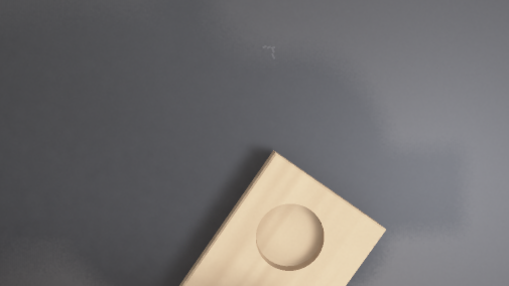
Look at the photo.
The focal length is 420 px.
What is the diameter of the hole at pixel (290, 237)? 0.02 m
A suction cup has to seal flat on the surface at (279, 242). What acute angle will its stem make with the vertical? 0 deg
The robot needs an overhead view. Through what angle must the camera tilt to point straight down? 2 deg
